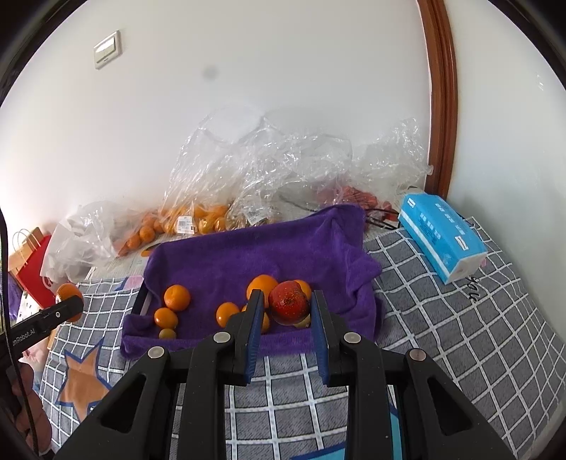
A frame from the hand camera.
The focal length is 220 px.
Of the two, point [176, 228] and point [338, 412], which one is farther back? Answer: Point [176, 228].
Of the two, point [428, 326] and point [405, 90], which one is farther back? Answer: Point [405, 90].
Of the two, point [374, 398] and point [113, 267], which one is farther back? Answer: Point [113, 267].
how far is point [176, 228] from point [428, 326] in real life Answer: Around 19.4 inches.
